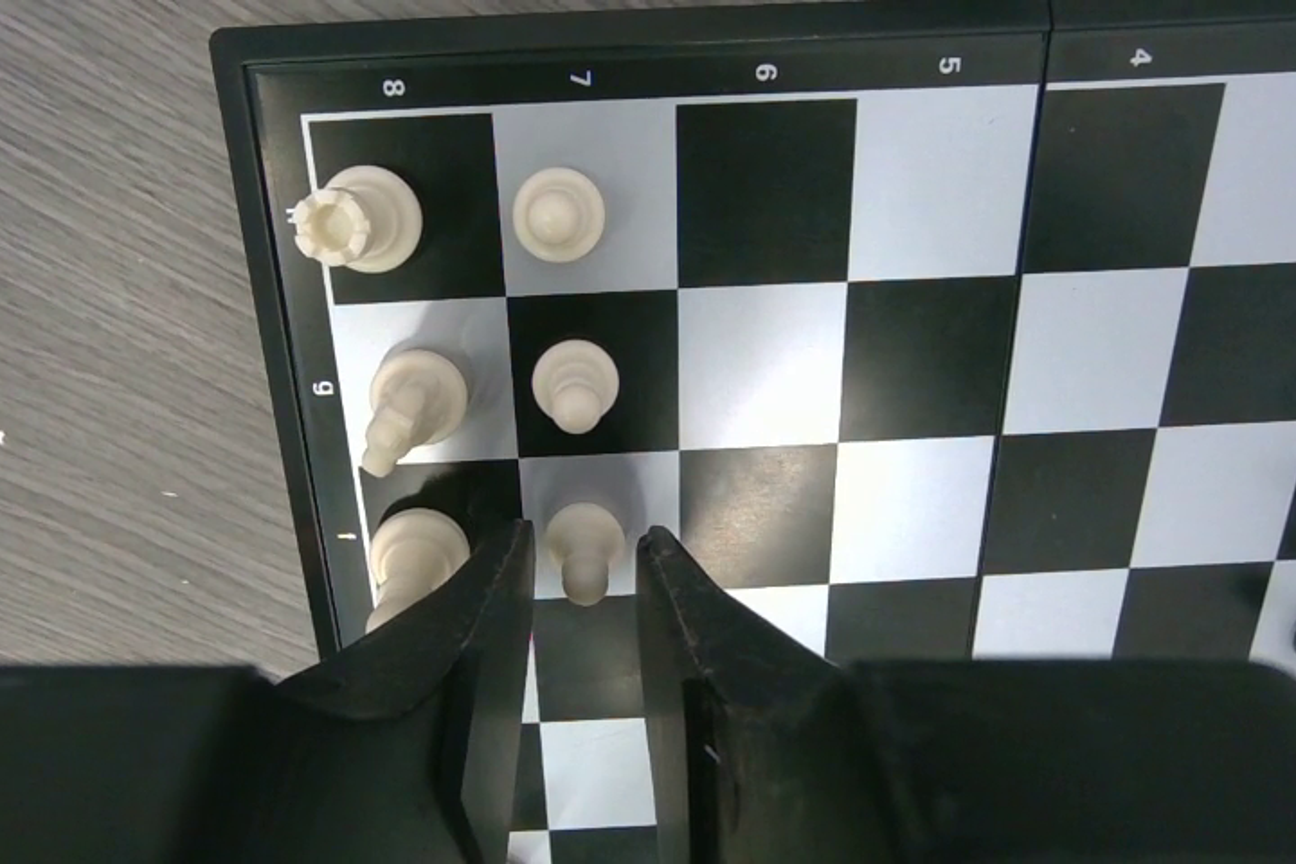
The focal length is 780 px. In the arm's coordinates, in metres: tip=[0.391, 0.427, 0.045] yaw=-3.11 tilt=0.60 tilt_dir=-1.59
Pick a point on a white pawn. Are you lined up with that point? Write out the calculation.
White pawn: at (575, 378)
Going straight down, the gripper lands at: (579, 531)
Gap right in the picture ≈ -0.001 m
Gap up in the picture ≈ 0.030 m
Picture right, in the arm's axes = (cos(yaw), sin(yaw)) = (cos(-3.11), sin(-3.11)) = (-1.000, -0.032)
Picture up, in the arm's axes = (-sin(yaw), cos(yaw)) = (0.032, -1.000)
Move = gap right × picture right + gap up × picture up = -0.001 × (-1.000, -0.032) + 0.030 × (0.032, -1.000) = (0.002, -0.030) m
Target = tip + move = (0.391, 0.427) + (0.002, -0.030) = (0.393, 0.397) m
Distance to move = √(0.002² + (-0.030)²) = 0.030 m
Lined up (within 0.02 m)? 0.030 ≥ 0.02, so no
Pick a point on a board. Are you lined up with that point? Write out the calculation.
Board: at (967, 288)
Going straight down, the gripper lands at: (579, 531)
Gap right in the picture ≈ 0.072 m
Gap up in the picture ≈ 0.046 m
Picture right, in the arm's axes = (cos(yaw), sin(yaw)) = (cos(-3.11), sin(-3.11)) = (-1.000, -0.032)
Picture up, in the arm's axes = (-sin(yaw), cos(yaw)) = (0.032, -1.000)
Move = gap right × picture right + gap up × picture up = 0.072 × (-1.000, -0.032) + 0.046 × (0.032, -1.000) = (-0.071, -0.048) m
Target = tip + move = (0.391, 0.427) + (-0.071, -0.048) = (0.320, 0.379) m
Distance to move = √((-0.071)² + (-0.048)²) = 0.086 m
Lined up (within 0.02 m)? 0.086 ≥ 0.02, so no
